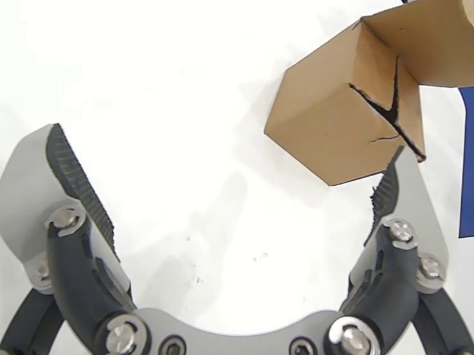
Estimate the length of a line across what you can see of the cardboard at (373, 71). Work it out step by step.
Physical span ≈ 10.0 cm
Edges: (344, 30), (424, 145)
Span in the image = sqrt((424 - 344)^2 + (145 - 30)^2) = 140 px
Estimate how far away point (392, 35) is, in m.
0.23
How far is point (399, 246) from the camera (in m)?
0.08
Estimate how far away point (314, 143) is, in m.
0.23
